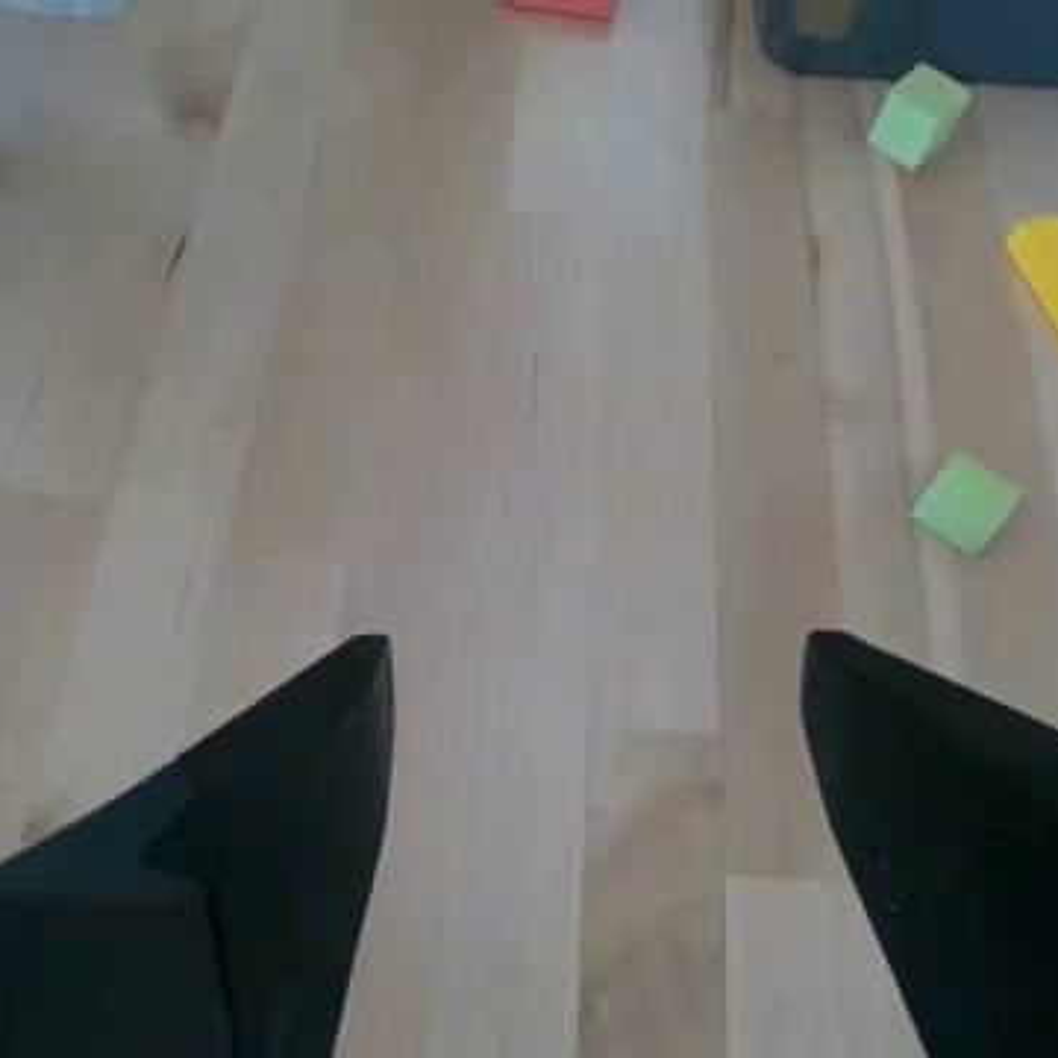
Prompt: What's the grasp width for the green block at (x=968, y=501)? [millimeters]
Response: It's about 31 mm across.

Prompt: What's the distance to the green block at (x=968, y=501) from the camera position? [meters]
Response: The camera is 0.373 m from the green block at (x=968, y=501).

